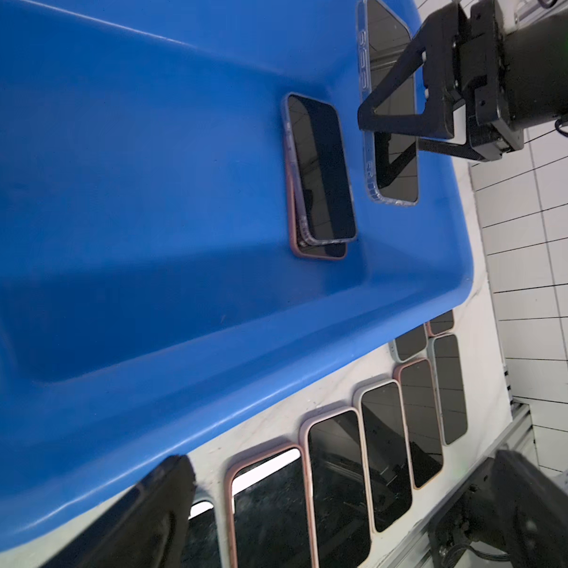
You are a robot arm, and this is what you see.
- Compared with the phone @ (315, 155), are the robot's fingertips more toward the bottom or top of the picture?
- The robot's fingertips are closer to the bottom edge than the phone @ (315, 155).
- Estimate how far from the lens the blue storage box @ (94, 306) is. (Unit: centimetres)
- About 22.2 cm from the camera.
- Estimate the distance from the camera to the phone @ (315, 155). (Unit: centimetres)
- It's roughly 34.0 cm from the lens.
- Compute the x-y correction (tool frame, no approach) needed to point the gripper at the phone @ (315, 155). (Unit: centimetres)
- It needs 1.4 cm left and 4.9 cm up.
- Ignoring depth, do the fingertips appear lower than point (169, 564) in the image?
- No.
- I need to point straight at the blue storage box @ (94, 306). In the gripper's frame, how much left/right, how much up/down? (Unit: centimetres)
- Move the gripper 16.4 cm left and 2.5 cm down.
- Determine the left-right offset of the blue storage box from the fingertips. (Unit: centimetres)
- 16.4 cm left, approximately.
